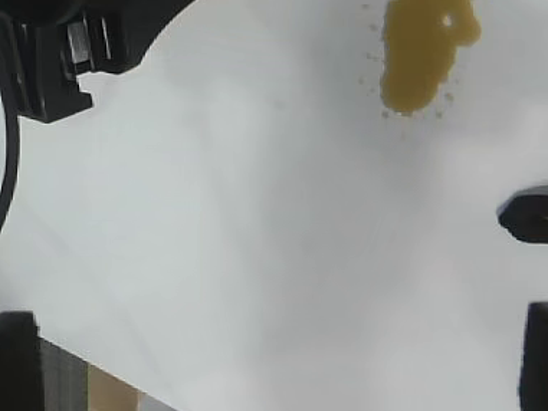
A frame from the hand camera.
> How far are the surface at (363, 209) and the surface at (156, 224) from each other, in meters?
0.119 meters
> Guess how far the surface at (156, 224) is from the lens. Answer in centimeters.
38.6 centimeters
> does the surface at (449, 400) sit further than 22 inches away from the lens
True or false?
false
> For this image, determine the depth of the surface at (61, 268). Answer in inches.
17.0 inches
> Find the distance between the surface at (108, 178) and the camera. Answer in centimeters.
39.6 centimeters
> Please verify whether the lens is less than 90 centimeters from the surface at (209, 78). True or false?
true
